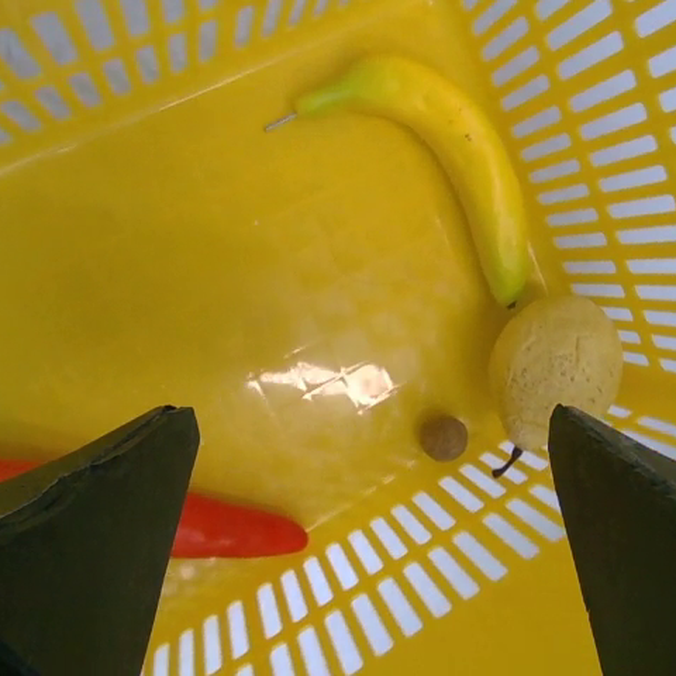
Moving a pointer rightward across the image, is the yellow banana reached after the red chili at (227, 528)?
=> yes
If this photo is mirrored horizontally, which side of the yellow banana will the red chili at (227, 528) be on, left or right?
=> right
